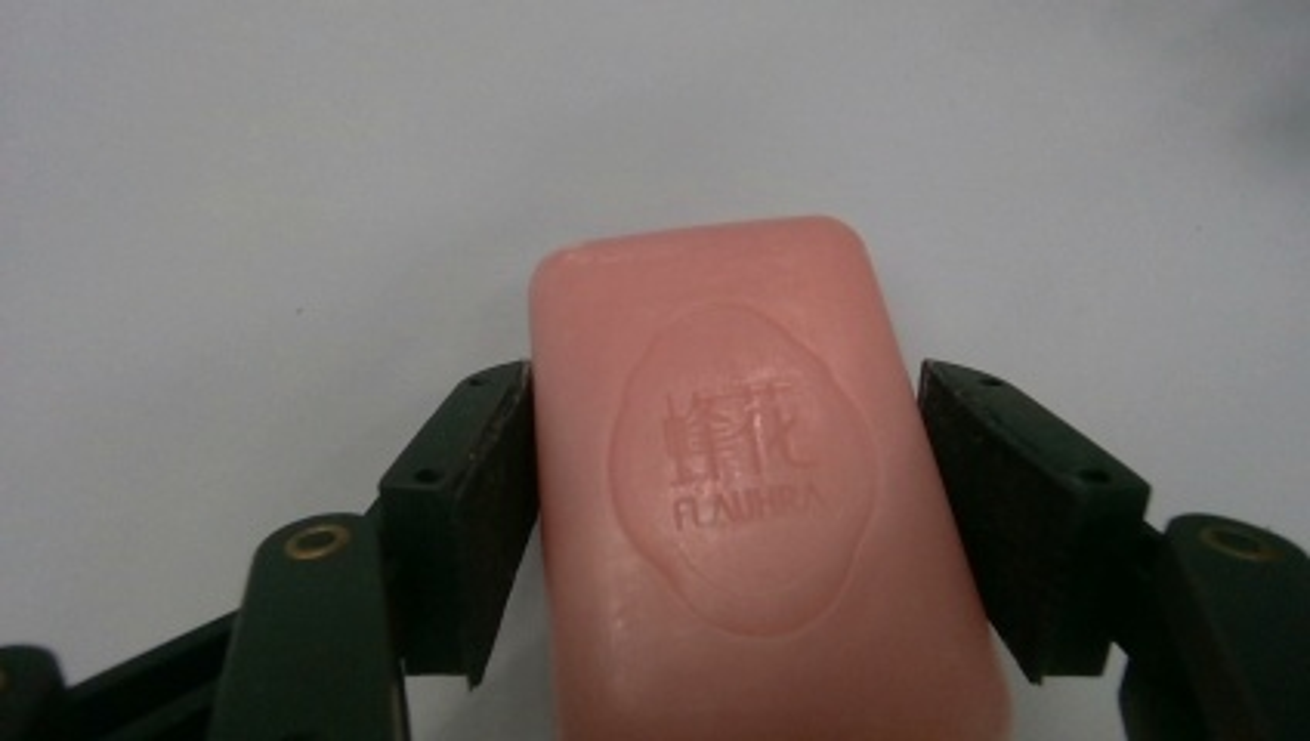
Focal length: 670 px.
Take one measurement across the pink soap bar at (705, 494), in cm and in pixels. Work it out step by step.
Real span ≈ 4.7 cm
Endpoints: (541, 508), (938, 475)
Span in the image = √((938 - 541)² + (508 - 475)²) = 398 px
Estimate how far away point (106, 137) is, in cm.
15.0
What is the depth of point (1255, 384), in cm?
11.7
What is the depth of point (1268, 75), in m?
0.147
